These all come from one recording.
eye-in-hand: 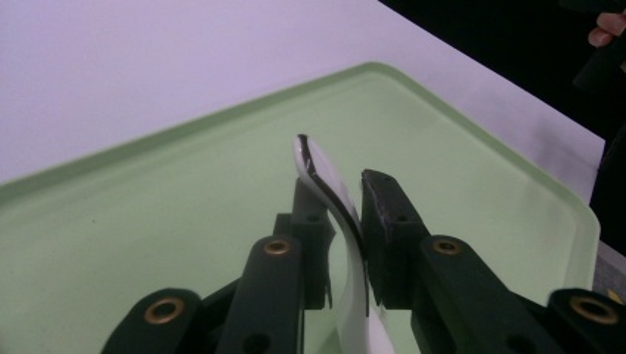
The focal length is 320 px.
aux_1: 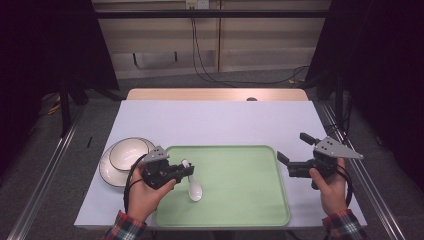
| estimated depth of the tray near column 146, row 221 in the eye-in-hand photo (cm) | 16.9 |
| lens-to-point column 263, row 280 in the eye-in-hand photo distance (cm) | 6.1 |
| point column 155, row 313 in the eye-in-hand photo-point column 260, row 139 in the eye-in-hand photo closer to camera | point column 155, row 313 in the eye-in-hand photo |
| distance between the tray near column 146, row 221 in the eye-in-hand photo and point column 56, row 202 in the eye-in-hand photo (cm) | 4.4 |
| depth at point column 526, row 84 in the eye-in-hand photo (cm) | 74.4 |
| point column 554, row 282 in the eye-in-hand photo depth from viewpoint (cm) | 23.2 |
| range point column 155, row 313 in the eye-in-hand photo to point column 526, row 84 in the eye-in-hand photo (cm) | 90.2 |
